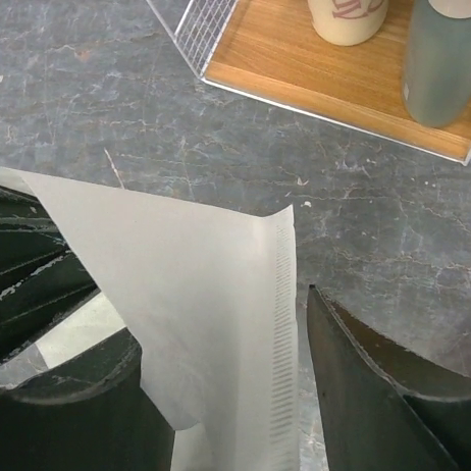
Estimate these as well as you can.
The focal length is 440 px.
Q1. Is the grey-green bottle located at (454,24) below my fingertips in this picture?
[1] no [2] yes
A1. 1

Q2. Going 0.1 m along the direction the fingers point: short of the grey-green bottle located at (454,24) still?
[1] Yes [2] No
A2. 1

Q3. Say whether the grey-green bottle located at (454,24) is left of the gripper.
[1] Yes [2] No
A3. 2

